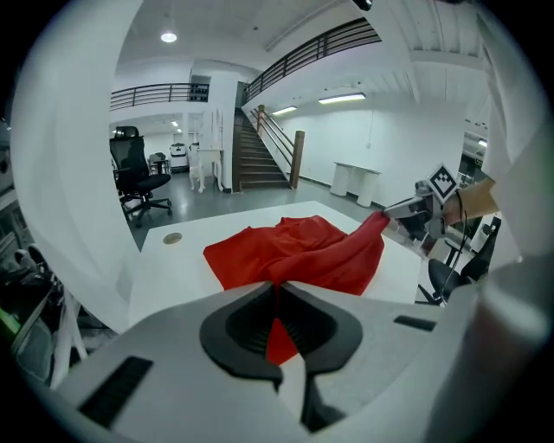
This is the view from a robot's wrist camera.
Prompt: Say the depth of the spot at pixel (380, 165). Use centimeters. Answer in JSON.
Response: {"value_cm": 234.9}

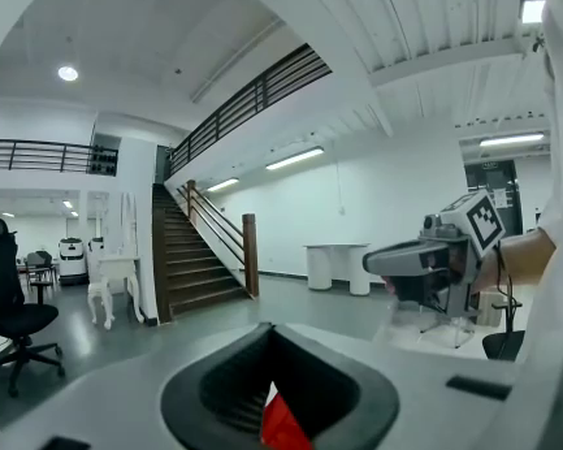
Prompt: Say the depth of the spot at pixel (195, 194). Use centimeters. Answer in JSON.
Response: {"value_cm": 434.1}

